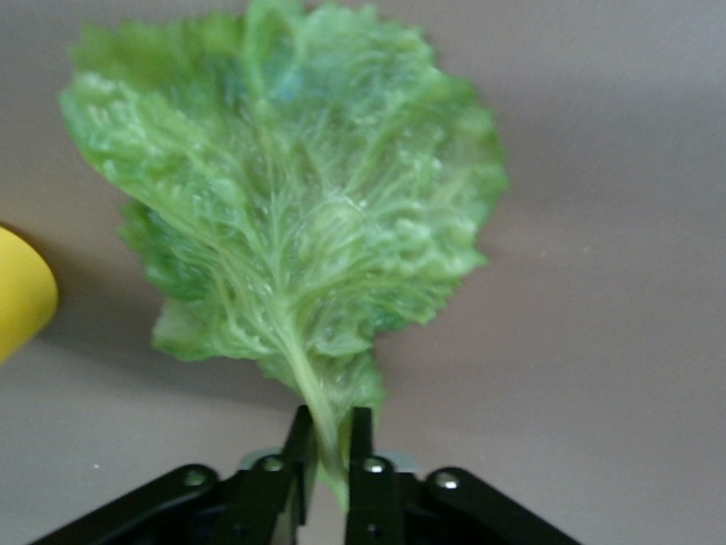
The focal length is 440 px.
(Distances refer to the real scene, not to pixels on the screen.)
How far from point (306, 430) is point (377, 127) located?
0.314ft

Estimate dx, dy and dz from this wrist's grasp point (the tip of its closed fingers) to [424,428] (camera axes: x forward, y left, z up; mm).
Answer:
(22, -36, -6)

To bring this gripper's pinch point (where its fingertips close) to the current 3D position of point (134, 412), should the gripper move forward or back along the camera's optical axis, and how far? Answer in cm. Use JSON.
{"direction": "forward", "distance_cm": 2.7}

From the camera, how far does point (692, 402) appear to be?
0.561ft

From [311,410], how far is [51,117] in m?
0.12

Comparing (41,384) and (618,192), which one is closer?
(618,192)

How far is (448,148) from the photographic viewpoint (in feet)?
0.40

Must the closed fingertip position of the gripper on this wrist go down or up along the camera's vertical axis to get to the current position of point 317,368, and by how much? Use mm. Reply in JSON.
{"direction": "up", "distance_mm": 30}

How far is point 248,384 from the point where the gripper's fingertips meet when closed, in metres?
0.04

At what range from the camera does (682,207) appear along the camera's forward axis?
13.4 centimetres

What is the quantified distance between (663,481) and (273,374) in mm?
180

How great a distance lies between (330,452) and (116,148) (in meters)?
0.11

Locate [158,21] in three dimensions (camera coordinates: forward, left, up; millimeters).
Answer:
(117, 56, 68)

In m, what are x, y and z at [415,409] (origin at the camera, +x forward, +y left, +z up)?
(0.181, -0.020, -0.056)

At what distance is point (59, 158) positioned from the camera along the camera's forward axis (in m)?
0.14

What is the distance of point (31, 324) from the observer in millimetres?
145

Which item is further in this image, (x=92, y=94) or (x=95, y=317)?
(x=95, y=317)

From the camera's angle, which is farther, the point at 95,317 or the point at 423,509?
the point at 95,317

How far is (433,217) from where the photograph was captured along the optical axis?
0.411 ft

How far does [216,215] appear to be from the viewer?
0.12 m

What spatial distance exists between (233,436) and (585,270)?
0.520ft

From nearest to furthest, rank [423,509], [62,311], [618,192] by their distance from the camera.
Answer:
[423,509]
[618,192]
[62,311]

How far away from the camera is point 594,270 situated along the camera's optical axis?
146 mm

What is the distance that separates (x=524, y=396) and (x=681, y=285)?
6.8cm

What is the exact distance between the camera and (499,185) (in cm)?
13.1

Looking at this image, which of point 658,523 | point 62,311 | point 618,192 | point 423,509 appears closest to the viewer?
point 423,509

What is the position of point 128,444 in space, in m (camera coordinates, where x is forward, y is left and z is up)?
(0.201, 0.110, -0.079)
